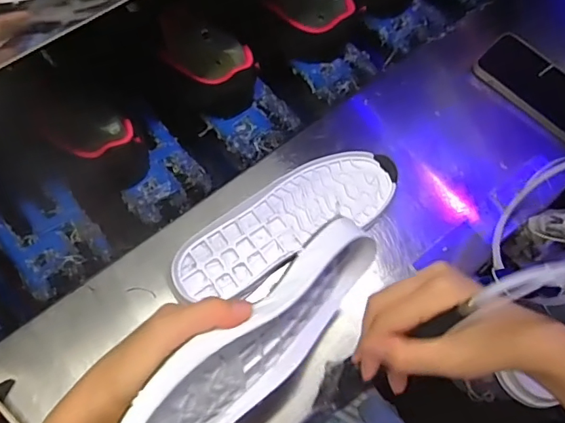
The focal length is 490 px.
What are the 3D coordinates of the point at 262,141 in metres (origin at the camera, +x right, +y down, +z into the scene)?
(-0.026, -0.087, 0.611)

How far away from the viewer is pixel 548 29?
2.337ft

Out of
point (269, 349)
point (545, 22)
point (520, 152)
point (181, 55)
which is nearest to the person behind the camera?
point (269, 349)

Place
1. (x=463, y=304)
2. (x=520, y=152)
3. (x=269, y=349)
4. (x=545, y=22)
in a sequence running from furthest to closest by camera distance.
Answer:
1. (x=545, y=22)
2. (x=520, y=152)
3. (x=269, y=349)
4. (x=463, y=304)

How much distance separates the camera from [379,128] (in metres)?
0.60

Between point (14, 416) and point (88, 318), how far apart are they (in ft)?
0.34

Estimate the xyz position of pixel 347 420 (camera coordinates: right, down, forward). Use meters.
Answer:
(0.074, 0.241, 0.556)

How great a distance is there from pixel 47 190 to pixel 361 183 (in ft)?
1.19

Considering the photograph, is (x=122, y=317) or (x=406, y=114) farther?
(x=406, y=114)

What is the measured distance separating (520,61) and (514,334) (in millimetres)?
445

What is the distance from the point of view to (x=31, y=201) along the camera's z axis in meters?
0.55

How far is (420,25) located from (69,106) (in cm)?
49.4

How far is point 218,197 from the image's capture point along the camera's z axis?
21.00 inches

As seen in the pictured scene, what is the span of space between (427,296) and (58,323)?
353 mm

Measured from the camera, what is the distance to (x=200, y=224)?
515 mm

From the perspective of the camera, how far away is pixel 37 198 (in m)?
0.55

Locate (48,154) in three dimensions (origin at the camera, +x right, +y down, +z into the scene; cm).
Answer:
(-27.4, -6.6, 55.6)

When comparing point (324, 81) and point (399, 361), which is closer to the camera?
point (399, 361)

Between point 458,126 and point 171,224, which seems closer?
point 171,224

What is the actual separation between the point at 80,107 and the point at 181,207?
17.9 centimetres

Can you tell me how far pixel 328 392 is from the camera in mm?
377

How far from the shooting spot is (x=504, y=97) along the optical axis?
0.63m

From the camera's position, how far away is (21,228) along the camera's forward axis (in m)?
0.54
